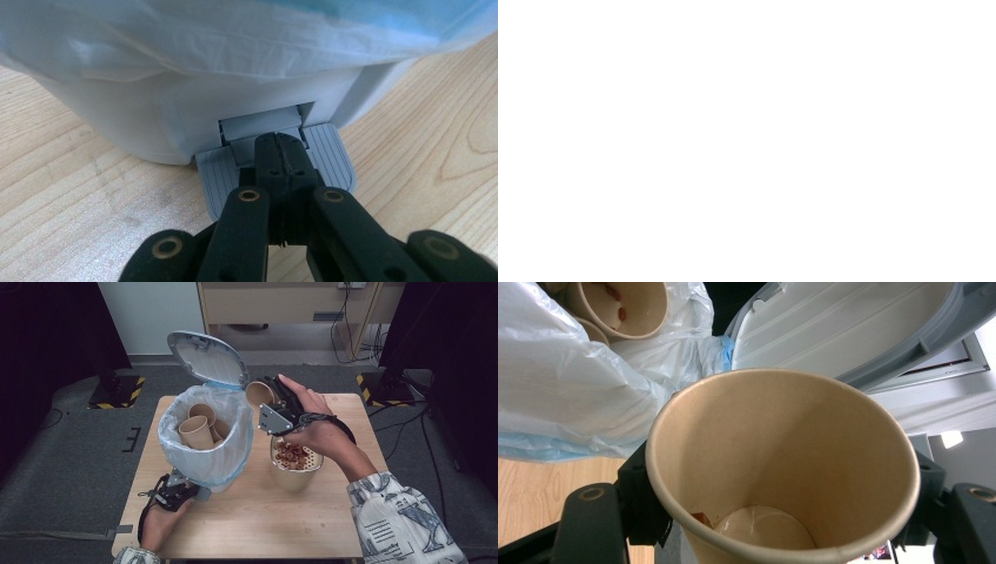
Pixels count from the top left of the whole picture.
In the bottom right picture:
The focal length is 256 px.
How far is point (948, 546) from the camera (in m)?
0.063
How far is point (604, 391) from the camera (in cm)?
13.4
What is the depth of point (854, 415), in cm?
9.1
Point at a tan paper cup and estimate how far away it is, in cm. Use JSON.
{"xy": [782, 471], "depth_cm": 13.9}
